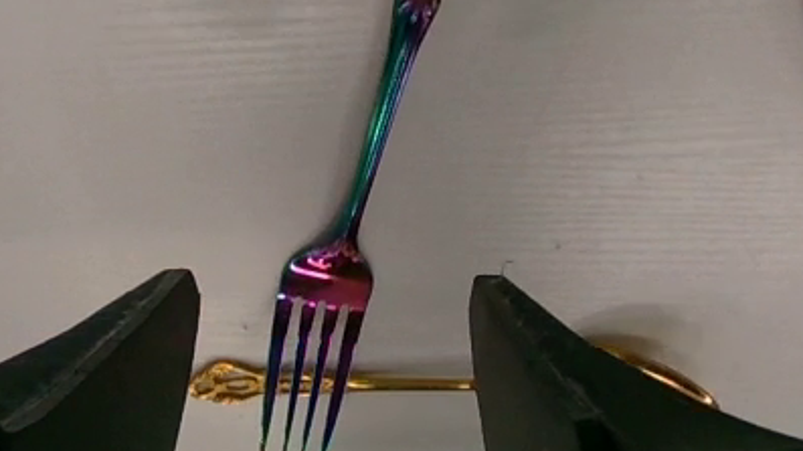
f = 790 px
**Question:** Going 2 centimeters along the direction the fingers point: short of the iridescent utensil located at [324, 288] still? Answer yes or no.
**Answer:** yes

